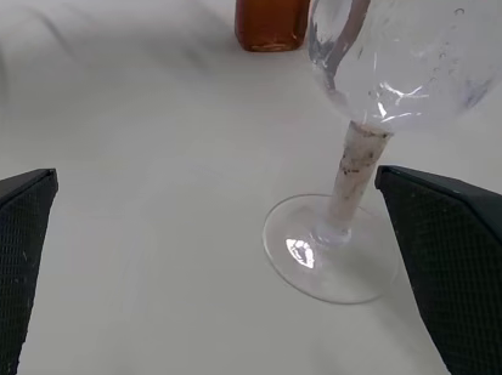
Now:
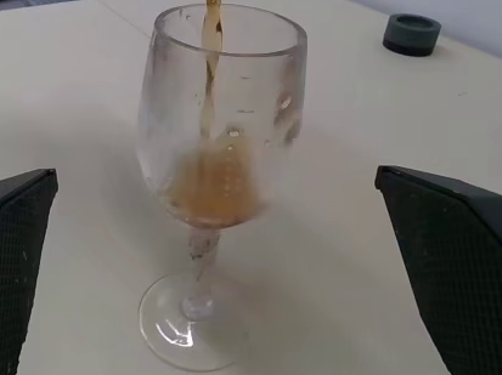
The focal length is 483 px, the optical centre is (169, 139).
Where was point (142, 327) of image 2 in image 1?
[270, 248]
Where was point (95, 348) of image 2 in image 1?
[218, 265]
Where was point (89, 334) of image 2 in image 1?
[211, 249]
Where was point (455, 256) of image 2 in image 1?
on the gripper
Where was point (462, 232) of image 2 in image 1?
on the gripper
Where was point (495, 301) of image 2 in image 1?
on the gripper
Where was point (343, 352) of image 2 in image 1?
out of view
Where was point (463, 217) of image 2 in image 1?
on the gripper
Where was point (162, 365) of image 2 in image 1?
[295, 292]
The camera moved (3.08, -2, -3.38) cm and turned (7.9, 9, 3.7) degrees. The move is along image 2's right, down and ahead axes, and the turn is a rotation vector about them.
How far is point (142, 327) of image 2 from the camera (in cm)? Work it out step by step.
Same point in image 1: (270, 248)
Lens distortion: small
Without the rotation = (270, 248) rotated by (-7.9, -9, -3.7) degrees = (204, 313)
Shift in x = 204 - 142 = 62 px
Pixels from centre = 204 - 169 = 35 px
Depth = (focal length * move right - pixels from centre * move ahead) / shift = (483 * 3.08 - 35 * (-3.38)) / 62 = (1487.64 - (-118.3)) / 62 = 1605.94 / 62 = 25.9 cm
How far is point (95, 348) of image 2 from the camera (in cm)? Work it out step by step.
Same point in image 1: (218, 265)
Lens distortion: small
Without the rotation = (218, 265) rotated by (-7.9, -9, -3.7) degrees = (153, 337)
Shift in x = 153 - 95 = 58 px
Pixels from centre = 153 - 169 = -16 px
Depth = (focal length * move right - pixels from centre * move ahead) / shift = (483 * 3.08 - (-16) * (-3.38)) / 58 = (1487.64 - 54.08) / 58 = 1433.56 / 58 = 24.7 cm
